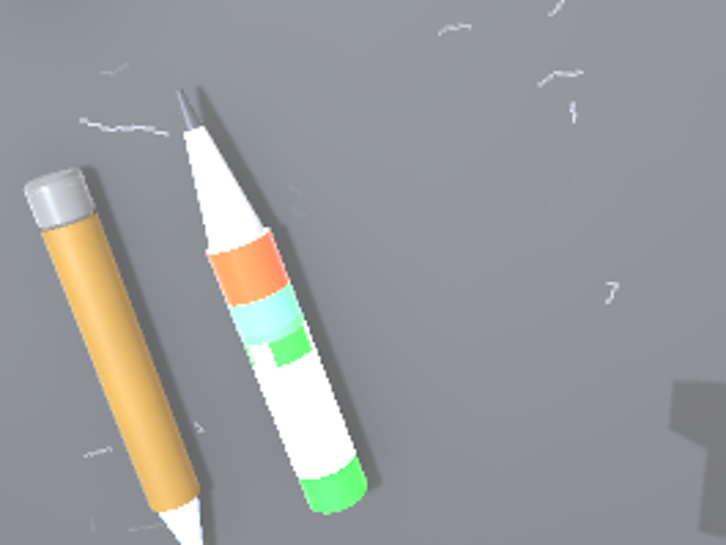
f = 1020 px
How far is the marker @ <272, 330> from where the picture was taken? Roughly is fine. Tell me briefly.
0.27 meters or so.

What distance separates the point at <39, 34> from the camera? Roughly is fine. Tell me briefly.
About 0.27 meters.

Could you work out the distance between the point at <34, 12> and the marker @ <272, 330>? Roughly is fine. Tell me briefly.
~0.10 meters

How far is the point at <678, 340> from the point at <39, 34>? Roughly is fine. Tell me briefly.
0.18 meters or so.

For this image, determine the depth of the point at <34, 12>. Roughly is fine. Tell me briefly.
I'd say 0.27 meters.

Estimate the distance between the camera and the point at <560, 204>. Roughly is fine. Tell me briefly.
0.26 meters from the camera.

